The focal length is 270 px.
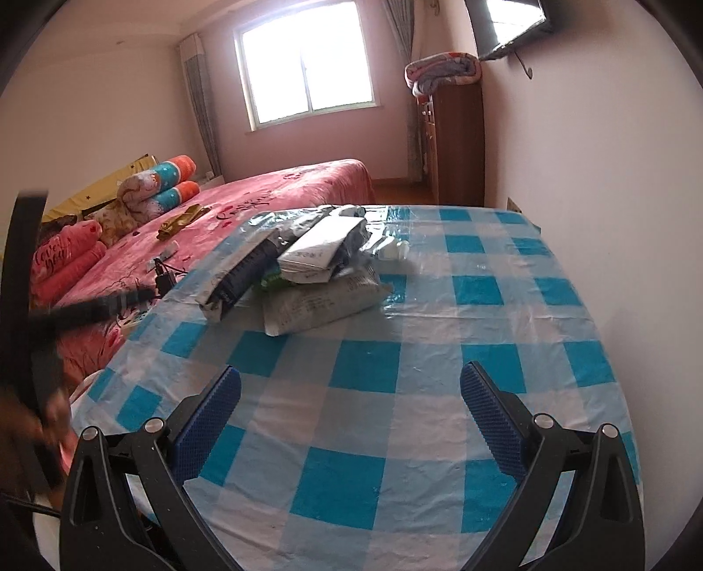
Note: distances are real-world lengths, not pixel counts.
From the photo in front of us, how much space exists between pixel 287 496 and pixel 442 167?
5.627 feet

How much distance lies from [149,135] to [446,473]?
3307mm

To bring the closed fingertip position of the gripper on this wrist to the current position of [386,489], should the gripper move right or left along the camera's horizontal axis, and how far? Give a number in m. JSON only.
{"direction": "right", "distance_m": 0.021}

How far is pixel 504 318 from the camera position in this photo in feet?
0.825

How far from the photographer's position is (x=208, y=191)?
1.926 metres

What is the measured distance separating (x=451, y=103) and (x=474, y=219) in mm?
1270

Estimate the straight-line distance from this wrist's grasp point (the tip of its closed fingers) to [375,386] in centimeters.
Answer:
9.6

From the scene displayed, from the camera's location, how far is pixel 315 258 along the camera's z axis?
0.852 ft

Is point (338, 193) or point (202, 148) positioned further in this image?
point (202, 148)

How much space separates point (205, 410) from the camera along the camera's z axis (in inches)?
3.03

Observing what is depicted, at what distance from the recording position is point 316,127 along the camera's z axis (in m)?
2.427

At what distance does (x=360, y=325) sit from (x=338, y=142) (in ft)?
8.925

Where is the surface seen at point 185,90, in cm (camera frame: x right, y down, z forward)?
(-205.3, -243.6, 211.1)

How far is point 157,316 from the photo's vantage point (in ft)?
1.048

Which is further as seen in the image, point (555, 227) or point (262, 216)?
point (555, 227)

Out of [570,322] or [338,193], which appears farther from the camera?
[338,193]

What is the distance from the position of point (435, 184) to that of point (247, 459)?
1931 mm

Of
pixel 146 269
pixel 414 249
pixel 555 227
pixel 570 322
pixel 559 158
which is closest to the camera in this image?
pixel 570 322

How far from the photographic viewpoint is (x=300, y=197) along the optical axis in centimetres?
100.1

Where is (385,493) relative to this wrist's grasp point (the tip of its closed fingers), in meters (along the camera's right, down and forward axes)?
(0.020, 0.097, 0.012)

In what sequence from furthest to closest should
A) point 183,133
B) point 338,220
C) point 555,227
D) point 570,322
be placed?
point 183,133 > point 555,227 > point 338,220 > point 570,322

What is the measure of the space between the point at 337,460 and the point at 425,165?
2.677 m

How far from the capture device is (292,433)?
0.610 ft

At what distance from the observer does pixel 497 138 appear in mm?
1085

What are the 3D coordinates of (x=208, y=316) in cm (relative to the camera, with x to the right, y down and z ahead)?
(-16.6, 2.9, 27.7)

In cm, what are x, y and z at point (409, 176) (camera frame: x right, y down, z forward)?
(56.1, -115.5, 252.2)

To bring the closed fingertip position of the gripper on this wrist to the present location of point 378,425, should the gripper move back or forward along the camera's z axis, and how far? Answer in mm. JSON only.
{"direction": "forward", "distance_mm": 56}
